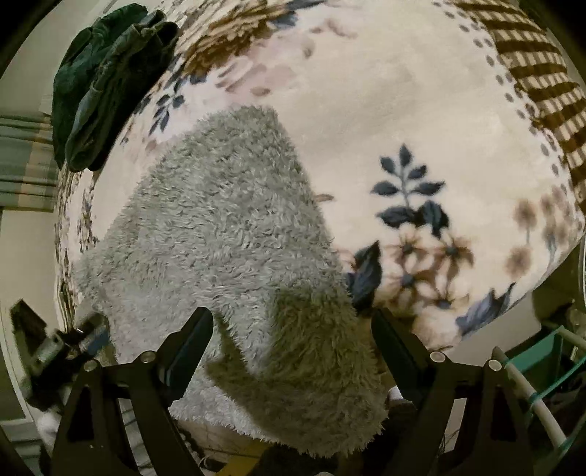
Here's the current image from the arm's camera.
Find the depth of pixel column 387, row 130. About 15.6 cm.
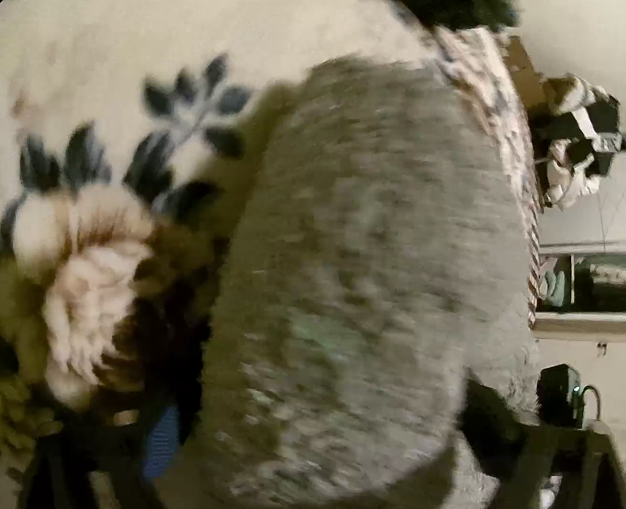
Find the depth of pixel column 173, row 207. About 11.1 cm.
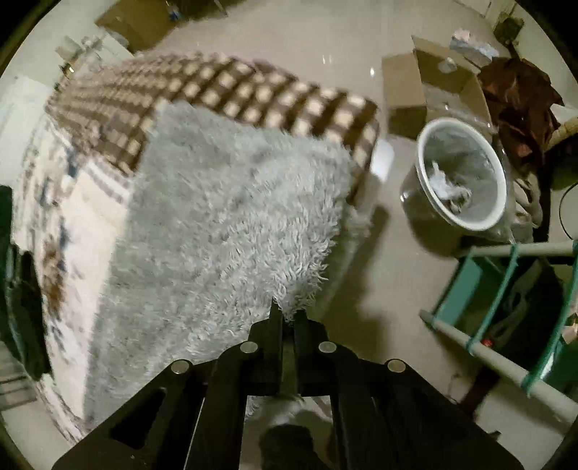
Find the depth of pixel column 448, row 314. About 52.1 cm.
